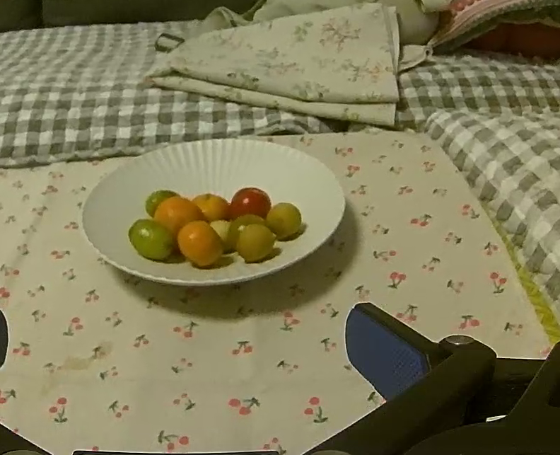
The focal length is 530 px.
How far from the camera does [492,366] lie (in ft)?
0.287

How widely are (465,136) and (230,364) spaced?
32.1 centimetres

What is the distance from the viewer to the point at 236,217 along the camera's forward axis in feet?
1.401

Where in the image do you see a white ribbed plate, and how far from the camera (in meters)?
(289, 175), 0.471 meters

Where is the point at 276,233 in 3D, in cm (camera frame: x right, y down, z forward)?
(-0.3, 0.4, 39.4)

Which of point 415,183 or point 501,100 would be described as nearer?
point 415,183

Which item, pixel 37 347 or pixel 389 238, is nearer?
pixel 37 347

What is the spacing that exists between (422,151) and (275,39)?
1.018 ft

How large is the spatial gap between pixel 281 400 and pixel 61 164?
15.08 inches

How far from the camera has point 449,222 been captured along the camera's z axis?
1.376 ft

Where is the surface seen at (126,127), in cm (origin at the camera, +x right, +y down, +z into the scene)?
(-17.0, -11.1, 56.1)

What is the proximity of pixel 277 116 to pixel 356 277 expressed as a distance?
24.1cm

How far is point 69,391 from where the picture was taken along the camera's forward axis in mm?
302

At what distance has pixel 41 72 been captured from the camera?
2.121 feet

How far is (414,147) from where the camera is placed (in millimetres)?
518

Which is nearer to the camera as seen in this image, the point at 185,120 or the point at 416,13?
the point at 185,120

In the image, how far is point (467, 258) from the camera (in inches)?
15.15

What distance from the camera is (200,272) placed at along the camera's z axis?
0.371m
